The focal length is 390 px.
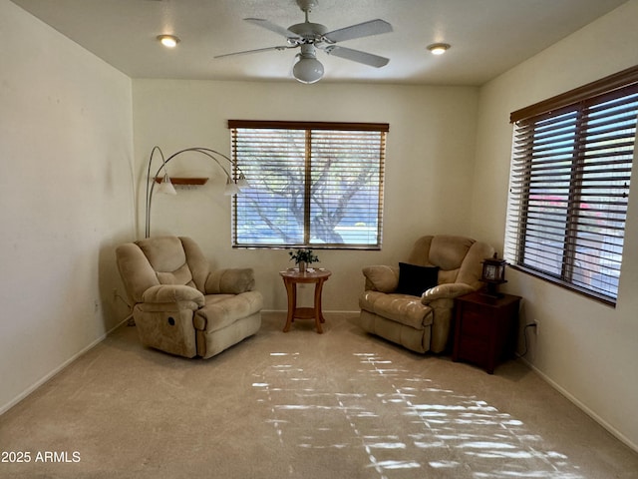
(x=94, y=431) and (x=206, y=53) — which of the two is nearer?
(x=94, y=431)

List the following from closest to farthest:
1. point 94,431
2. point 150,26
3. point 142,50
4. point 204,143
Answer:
1. point 94,431
2. point 150,26
3. point 142,50
4. point 204,143

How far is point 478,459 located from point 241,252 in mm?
3146

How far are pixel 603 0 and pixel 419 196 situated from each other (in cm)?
243

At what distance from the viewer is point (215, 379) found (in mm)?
2949

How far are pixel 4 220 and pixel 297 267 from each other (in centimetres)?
256

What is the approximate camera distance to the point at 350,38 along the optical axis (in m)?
2.23

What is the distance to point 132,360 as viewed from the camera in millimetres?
3252

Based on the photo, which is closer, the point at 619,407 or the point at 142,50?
the point at 619,407

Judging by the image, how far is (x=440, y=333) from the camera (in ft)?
11.1

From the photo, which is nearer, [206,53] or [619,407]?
[619,407]

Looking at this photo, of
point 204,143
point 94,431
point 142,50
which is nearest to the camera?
point 94,431

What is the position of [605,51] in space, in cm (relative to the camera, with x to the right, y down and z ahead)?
(187, -122, 253)

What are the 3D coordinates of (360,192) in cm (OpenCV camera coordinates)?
(48, -55, 450)

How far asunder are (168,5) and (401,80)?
2.51 meters

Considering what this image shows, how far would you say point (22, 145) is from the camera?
2.61m

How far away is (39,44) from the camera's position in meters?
2.77

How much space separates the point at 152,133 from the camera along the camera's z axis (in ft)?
14.2

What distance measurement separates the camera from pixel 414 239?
4555 mm

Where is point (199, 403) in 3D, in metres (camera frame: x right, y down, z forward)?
(-0.80, 1.10, 2.61)

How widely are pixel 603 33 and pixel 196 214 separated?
3927 millimetres

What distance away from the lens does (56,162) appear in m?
2.97

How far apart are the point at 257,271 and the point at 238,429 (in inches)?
92.1
